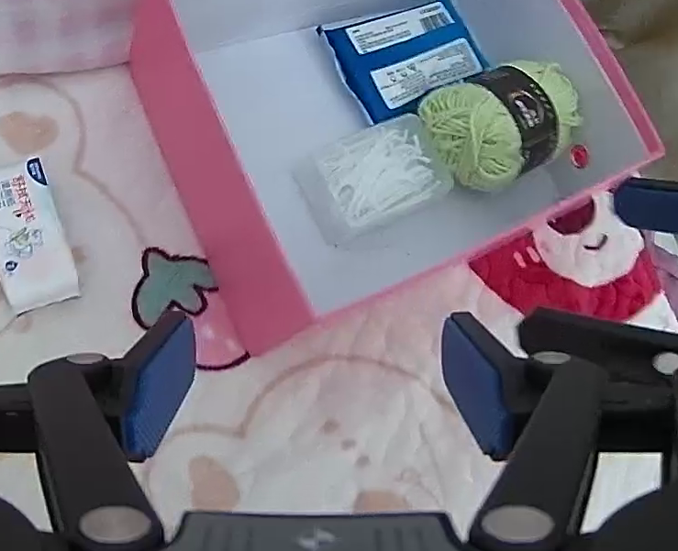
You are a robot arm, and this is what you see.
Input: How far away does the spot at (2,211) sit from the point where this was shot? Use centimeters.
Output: I'd estimate 34.6 centimeters.
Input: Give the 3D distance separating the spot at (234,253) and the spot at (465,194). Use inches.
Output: About 7.9 inches, straight-line.
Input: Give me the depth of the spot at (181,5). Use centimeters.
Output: It's roughly 37.0 centimeters from the lens.
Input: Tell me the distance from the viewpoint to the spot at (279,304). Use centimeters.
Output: Somewhere near 32.5 centimeters.
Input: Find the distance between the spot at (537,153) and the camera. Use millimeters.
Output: 445 millimeters from the camera.
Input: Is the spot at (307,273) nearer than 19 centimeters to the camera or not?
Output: No.
